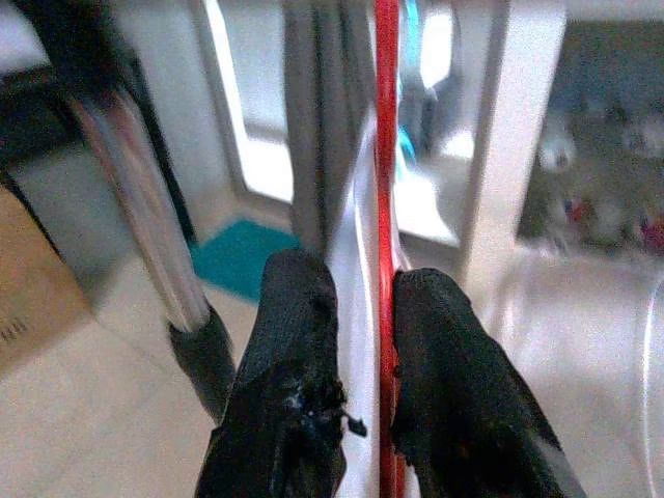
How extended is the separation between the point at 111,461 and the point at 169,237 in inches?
36.54

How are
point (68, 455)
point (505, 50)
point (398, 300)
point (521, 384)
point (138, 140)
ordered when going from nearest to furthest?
point (521, 384)
point (398, 300)
point (138, 140)
point (505, 50)
point (68, 455)

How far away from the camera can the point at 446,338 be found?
0.072m

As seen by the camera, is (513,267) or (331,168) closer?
(513,267)

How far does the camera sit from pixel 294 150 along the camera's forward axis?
1028 mm

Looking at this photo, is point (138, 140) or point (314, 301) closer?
point (314, 301)

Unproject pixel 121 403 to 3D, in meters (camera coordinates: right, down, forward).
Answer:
(-0.493, 0.379, 0.986)

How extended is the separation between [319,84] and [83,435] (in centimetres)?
92.9

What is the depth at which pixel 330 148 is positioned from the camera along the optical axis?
976mm

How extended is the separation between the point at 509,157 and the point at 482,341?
517 mm

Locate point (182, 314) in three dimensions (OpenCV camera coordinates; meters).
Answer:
(-0.071, 0.035, 0.201)

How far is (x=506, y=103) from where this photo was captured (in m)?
0.504

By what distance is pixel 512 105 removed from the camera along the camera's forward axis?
50.1 cm

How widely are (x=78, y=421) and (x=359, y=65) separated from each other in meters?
1.007

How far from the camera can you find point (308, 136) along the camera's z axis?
0.982 metres

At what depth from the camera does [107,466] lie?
876mm

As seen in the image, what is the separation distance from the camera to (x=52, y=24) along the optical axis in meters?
0.126

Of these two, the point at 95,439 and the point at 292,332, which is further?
the point at 95,439

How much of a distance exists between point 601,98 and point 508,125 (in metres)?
0.097

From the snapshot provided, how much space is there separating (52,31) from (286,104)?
0.873m

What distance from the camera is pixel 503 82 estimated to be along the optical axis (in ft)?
1.620

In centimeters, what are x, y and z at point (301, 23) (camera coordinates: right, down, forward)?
(-6.1, -44.2, 85.0)

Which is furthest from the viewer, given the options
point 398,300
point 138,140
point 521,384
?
point 138,140
